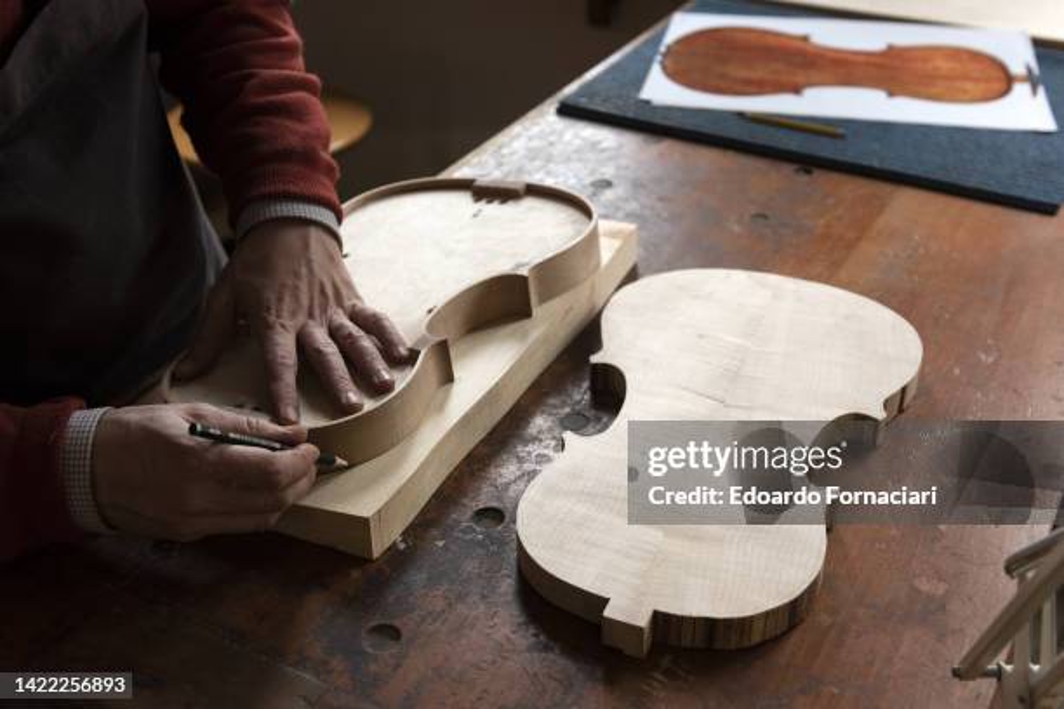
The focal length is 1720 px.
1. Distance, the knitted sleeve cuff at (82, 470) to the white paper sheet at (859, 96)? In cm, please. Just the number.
90.4
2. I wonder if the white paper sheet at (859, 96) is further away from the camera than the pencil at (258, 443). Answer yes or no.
Yes.
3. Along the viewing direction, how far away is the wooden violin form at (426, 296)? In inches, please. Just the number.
49.0
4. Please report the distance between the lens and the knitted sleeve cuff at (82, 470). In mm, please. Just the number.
1047
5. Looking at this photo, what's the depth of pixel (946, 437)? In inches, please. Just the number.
46.6
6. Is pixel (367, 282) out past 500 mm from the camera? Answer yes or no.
Yes.
